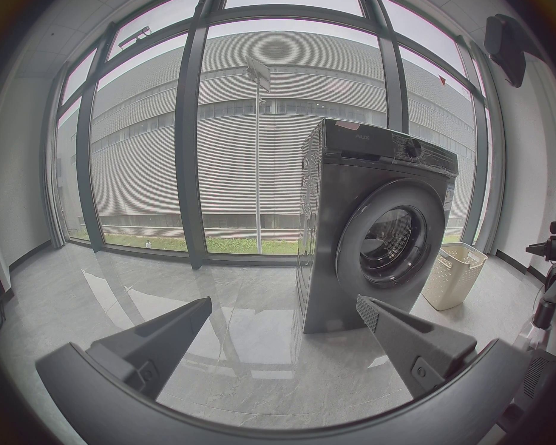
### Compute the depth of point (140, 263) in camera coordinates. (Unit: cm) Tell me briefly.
106.0 centimeters or so.

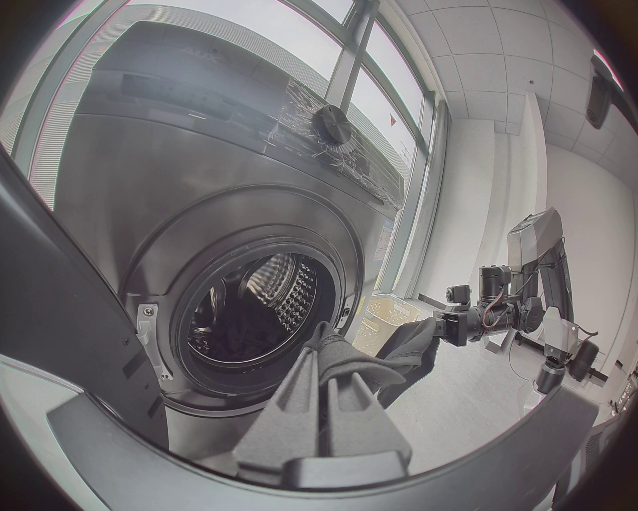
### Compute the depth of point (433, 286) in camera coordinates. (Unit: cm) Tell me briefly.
204.3 centimeters or so.

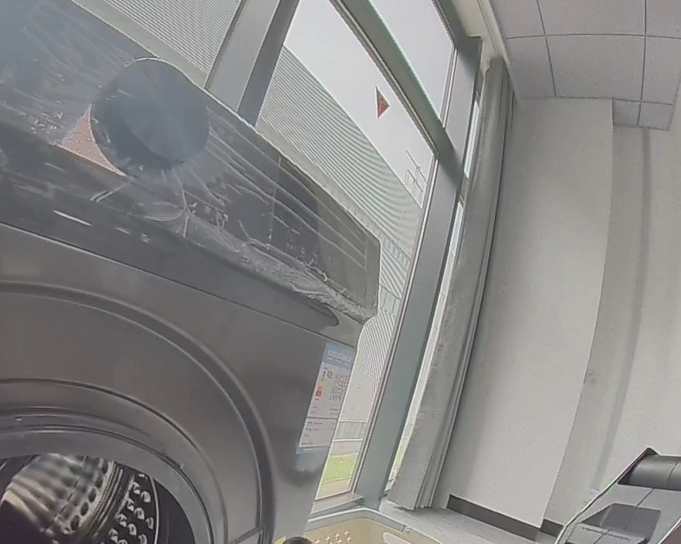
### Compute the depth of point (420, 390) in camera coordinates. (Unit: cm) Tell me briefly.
210.1 centimeters or so.

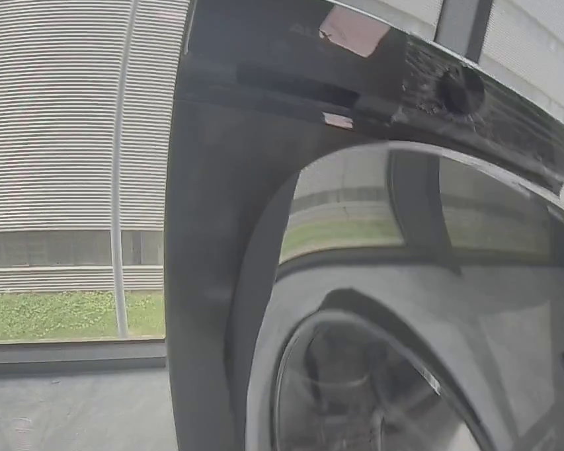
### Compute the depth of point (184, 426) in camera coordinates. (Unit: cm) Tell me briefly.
38.8 centimeters or so.

